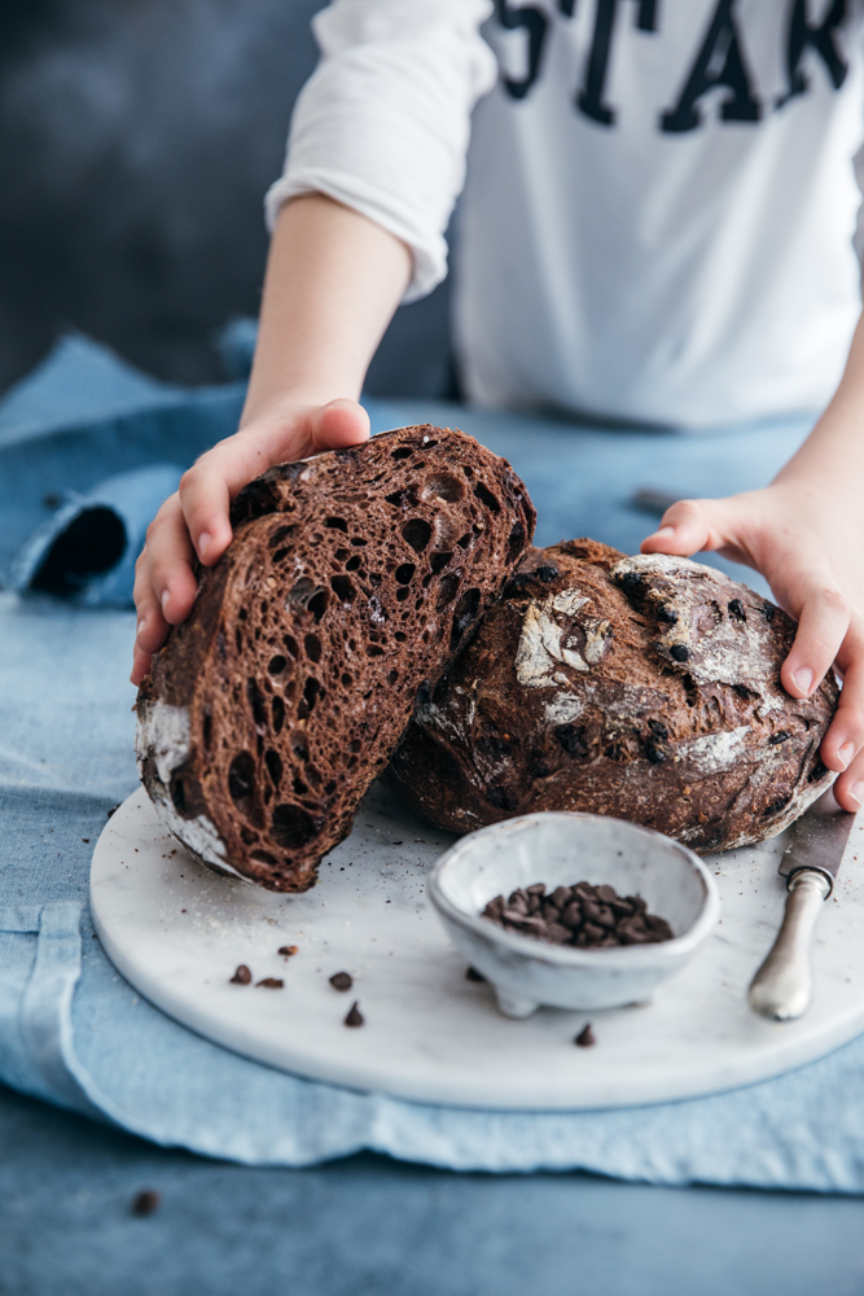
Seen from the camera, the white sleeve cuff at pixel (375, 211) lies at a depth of 27.9 inches.
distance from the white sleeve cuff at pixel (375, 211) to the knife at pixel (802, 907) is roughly 14.6 inches
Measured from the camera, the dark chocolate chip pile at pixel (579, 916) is 19.3 inches away.
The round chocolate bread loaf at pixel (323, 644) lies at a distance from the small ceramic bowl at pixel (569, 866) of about 4.4 inches.
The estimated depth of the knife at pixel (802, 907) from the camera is 20.5 inches.
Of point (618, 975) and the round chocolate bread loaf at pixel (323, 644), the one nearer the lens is point (618, 975).
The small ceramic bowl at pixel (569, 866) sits 20.4 inches from the camera.
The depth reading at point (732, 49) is 36.1 inches.
